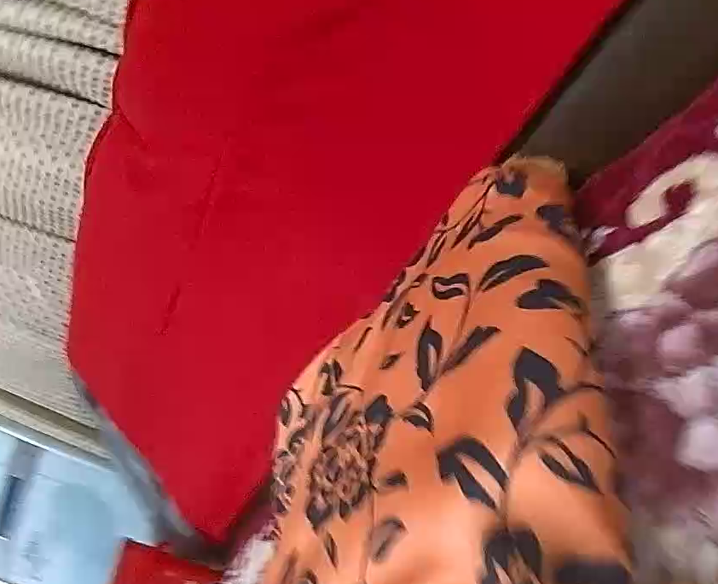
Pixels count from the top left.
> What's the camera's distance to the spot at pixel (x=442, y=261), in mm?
The depth is 288 mm.
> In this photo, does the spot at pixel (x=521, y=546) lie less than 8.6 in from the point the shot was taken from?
yep
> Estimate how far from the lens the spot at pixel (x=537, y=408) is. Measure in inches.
6.5 in.
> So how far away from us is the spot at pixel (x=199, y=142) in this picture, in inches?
Around 21.6 in.
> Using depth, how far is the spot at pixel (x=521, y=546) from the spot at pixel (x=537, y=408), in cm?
Straight line: 4.7 cm.
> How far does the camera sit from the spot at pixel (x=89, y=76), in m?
Close to 0.789 m.
